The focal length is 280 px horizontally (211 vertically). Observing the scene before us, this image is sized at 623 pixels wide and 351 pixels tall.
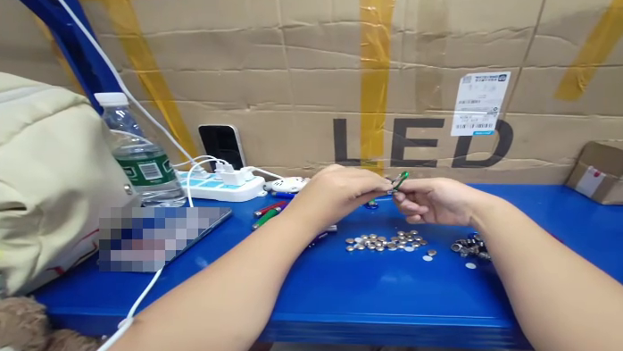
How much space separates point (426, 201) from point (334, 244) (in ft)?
0.451

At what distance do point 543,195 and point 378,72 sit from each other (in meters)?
0.448

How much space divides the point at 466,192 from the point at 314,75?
35.5cm

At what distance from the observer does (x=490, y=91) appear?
45.9 cm

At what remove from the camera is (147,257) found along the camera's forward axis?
36.6 centimetres

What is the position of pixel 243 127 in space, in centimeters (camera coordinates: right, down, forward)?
(-12.2, -11.5, 57.3)

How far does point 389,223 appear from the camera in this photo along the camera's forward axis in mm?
390

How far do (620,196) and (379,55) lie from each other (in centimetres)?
49.6

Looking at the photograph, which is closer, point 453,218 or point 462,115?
point 453,218

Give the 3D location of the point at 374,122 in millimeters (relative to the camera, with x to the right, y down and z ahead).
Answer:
(118, -126, 523)

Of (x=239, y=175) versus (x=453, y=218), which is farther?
(x=239, y=175)

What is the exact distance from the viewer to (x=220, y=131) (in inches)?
25.34

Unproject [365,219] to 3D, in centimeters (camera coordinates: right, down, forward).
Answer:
(8.3, 8.7, 41.2)

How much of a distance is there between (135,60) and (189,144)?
18.0 cm

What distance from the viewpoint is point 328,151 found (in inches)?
22.43

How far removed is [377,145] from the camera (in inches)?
21.43

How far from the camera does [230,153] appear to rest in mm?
641

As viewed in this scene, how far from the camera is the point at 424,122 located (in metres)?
0.505

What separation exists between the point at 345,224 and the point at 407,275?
138mm

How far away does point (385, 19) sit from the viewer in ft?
1.449
